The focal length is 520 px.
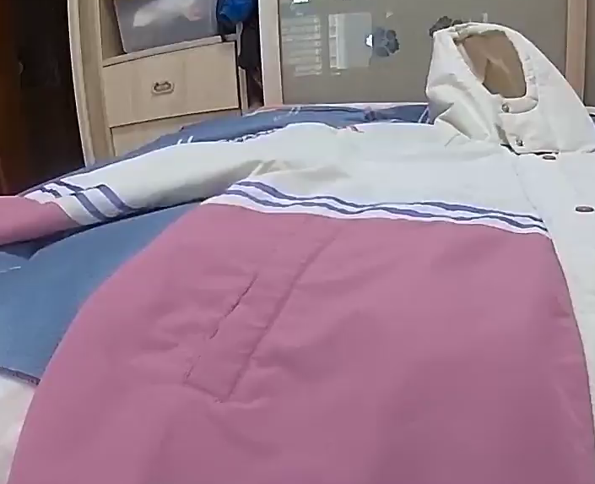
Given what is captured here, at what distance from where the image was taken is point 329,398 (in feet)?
0.64

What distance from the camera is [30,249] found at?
1.366 ft

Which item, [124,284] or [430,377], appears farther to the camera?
[124,284]

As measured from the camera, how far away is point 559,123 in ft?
1.89

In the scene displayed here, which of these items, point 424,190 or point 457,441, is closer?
point 457,441

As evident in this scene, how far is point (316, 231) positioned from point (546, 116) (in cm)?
42.4

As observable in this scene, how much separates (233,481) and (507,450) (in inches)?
3.98

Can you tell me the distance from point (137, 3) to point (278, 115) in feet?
2.38

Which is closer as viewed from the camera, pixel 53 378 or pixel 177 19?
pixel 53 378

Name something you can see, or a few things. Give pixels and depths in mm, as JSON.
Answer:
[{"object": "jacket", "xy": [370, 346], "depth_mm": 213}]

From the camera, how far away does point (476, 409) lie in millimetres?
180

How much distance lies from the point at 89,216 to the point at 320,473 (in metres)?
0.34

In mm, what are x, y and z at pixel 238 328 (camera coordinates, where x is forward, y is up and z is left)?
(233, -38, 27)

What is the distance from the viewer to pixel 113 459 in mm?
179

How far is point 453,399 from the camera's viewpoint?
7.30 inches

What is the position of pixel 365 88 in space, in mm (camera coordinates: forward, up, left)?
(1294, 398, -160)

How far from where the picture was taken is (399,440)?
175 mm

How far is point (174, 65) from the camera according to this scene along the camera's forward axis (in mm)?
1417
